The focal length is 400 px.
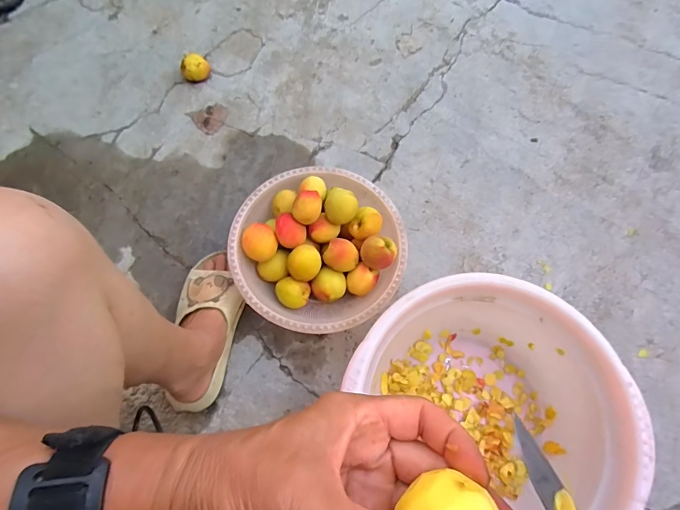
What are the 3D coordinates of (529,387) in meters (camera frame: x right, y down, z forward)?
(0.305, 0.213, 0.643)

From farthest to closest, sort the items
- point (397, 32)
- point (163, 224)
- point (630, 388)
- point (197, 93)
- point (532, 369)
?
point (397, 32) > point (197, 93) > point (163, 224) > point (532, 369) > point (630, 388)

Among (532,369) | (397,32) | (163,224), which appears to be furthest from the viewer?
(397,32)

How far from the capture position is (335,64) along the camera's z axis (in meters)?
0.858

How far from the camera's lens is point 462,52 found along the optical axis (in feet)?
2.905

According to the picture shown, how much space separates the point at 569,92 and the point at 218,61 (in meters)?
0.751

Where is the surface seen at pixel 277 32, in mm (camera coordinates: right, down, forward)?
(-138, -489, 880)

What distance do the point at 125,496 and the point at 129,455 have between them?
1.8 centimetres

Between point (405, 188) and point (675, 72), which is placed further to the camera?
point (675, 72)

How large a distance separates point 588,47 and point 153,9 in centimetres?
97.7

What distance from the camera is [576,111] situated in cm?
84.3

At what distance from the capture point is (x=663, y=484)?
1.986 ft

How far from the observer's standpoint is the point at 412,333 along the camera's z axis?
0.649 m

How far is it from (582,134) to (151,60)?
2.974 ft

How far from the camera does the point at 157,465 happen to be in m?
0.188

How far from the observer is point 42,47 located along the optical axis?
2.753 ft

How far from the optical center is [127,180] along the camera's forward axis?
0.740 metres

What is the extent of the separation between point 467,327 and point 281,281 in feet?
1.035

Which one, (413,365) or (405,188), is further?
(405,188)

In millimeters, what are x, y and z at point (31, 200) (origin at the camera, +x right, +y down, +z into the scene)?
(-180, -32, 233)

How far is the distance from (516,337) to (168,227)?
62.4 centimetres

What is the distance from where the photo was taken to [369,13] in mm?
914

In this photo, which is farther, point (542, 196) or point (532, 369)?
point (542, 196)
